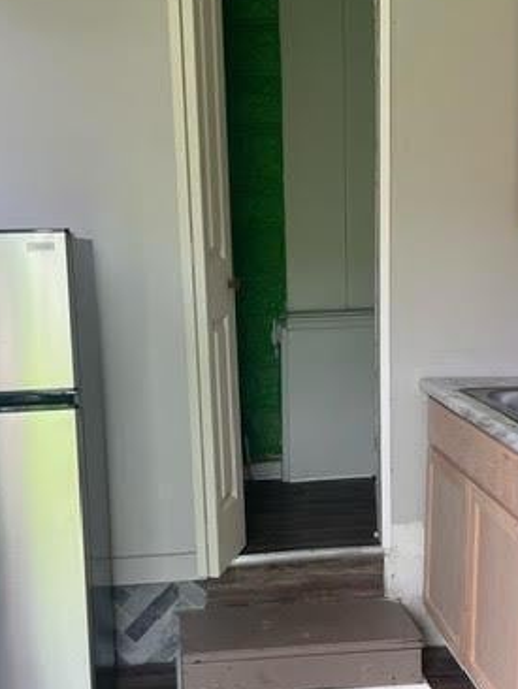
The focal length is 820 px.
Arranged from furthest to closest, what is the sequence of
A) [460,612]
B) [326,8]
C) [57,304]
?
[326,8], [460,612], [57,304]

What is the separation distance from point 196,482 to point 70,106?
4.28ft

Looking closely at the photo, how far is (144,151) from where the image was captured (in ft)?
8.83

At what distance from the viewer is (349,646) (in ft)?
8.51

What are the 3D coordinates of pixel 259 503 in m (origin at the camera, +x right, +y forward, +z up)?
(0.00, 3.60, -0.70)

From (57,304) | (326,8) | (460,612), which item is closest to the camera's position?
(57,304)

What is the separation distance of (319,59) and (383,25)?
1.27 meters

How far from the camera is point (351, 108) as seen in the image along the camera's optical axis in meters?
4.01

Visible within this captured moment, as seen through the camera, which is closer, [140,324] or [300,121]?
[140,324]

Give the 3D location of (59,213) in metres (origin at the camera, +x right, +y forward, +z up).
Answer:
(-0.66, 2.69, 0.43)

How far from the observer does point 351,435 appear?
3995mm

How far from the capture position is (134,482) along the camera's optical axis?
2.79 meters

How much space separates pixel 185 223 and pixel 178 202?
83mm

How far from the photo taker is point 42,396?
206 cm

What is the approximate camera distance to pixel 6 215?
2.67 m

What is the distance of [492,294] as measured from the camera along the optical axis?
2881 millimetres

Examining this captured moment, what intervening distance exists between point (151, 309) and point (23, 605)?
105 cm

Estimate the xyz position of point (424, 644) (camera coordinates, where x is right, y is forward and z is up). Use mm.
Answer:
(589, 2910, -1070)

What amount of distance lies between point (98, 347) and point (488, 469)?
4.19ft

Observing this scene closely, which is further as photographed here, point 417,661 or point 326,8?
point 326,8

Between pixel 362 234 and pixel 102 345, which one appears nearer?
pixel 102 345

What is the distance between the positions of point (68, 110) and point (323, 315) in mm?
1723

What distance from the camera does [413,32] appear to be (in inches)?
109
